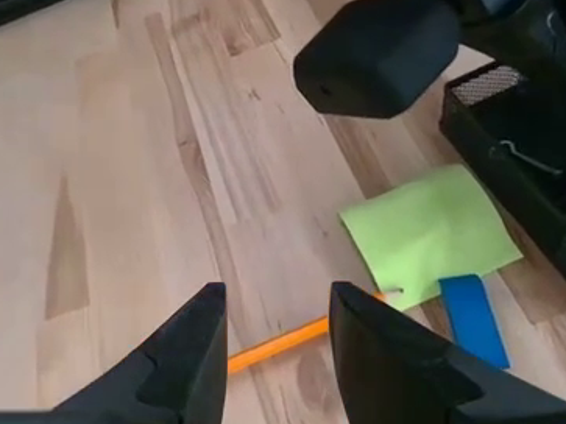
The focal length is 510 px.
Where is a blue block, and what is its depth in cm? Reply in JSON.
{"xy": [476, 320], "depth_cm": 24.7}
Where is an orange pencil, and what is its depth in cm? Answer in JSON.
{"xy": [275, 345], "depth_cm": 26.1}
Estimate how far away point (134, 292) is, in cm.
31.2
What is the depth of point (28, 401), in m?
0.29
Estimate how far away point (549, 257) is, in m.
0.26
